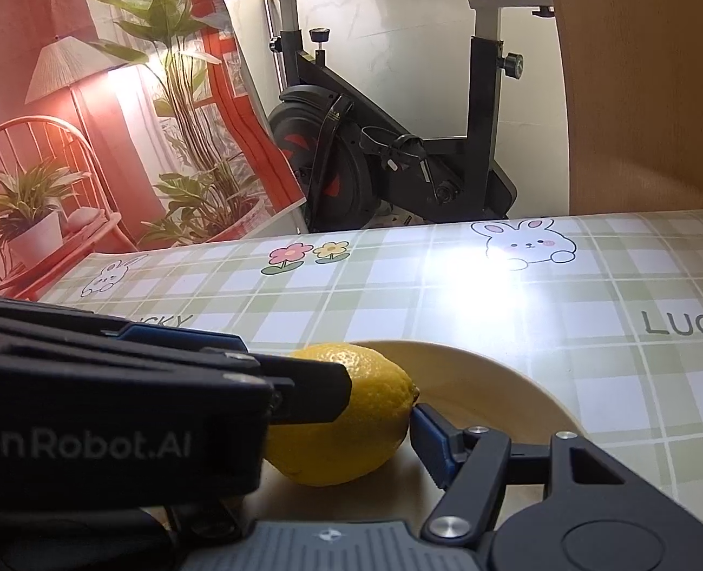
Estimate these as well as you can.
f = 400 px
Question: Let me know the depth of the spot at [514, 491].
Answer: Around 4.6 inches

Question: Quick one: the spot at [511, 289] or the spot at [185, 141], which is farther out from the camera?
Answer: The spot at [185, 141]

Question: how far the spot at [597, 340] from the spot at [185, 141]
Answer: Around 41.1 inches

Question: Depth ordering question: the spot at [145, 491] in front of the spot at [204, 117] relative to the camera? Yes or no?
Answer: Yes

